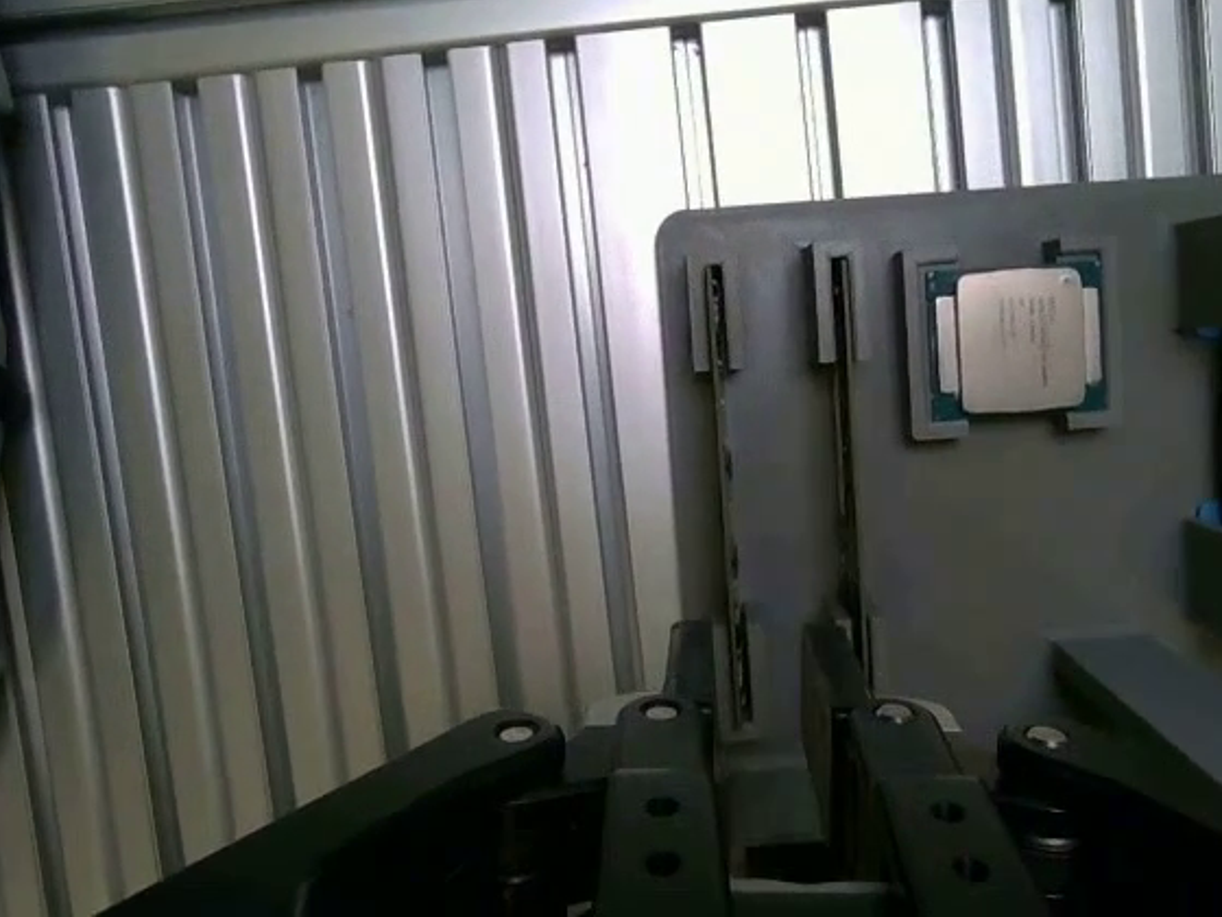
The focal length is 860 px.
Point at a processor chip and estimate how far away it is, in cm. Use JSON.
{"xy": [1022, 317], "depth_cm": 25.3}
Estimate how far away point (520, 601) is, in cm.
27.9
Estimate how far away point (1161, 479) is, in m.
0.270
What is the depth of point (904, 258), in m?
0.255
